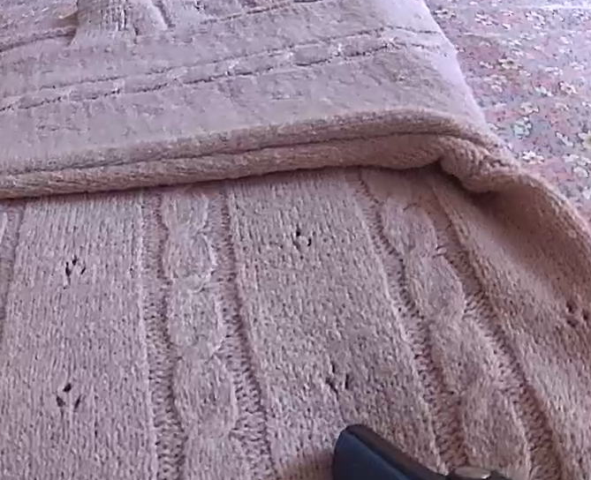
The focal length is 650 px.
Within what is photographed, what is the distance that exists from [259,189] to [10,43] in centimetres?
22.9

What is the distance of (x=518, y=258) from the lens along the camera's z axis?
19.2 centimetres

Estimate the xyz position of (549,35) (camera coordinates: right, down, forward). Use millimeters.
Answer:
(149, -114, 344)

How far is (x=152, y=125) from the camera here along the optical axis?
0.254 meters

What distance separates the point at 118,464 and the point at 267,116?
149mm

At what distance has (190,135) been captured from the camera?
244 mm

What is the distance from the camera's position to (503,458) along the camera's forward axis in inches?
5.82

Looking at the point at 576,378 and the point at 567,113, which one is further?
the point at 567,113

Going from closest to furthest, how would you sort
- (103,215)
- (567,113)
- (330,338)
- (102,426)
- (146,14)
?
(102,426) < (330,338) < (103,215) < (567,113) < (146,14)

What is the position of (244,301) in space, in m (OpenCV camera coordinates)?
(-0.015, 0.018, 0.190)

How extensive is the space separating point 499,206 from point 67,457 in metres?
0.150

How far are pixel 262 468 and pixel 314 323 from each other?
0.154 ft

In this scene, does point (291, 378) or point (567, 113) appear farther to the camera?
point (567, 113)

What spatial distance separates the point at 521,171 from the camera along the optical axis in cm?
20.4

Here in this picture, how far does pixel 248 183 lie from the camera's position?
0.758 feet

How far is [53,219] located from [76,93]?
89 millimetres

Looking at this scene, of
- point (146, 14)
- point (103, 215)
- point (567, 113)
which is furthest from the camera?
point (146, 14)

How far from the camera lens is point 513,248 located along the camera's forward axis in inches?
7.68

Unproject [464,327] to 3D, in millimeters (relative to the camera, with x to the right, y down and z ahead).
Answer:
(47, 23, 178)

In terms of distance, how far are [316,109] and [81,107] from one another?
10.3 cm

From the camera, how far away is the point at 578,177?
0.773ft

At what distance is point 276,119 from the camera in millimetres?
249

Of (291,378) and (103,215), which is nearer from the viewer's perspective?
(291,378)
